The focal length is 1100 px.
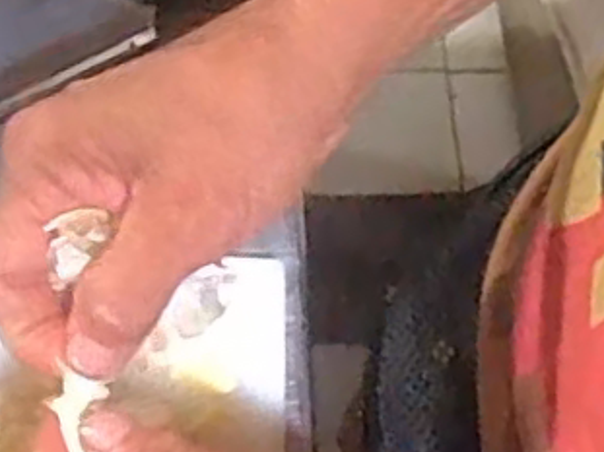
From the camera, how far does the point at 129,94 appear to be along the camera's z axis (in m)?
0.294

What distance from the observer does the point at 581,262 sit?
12.64 inches

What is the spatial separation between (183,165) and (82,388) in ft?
0.237

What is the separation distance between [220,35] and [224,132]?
0.028 meters

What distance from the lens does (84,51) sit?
46.7cm

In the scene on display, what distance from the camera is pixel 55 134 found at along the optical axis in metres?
0.294

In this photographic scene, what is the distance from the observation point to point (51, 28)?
47.2cm

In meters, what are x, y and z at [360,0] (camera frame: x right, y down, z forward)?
(0.016, -0.063, 0.313)

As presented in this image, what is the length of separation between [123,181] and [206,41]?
45 mm

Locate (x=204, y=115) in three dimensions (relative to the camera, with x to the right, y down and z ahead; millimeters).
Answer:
(-26, -30, 297)

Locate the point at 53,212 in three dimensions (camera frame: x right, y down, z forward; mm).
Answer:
(-70, -4, 305)

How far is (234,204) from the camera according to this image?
29.8cm

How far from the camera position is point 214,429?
38.9 centimetres

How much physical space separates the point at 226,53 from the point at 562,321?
0.124 metres

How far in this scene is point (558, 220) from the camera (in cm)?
34.0

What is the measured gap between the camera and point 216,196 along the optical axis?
0.294 meters
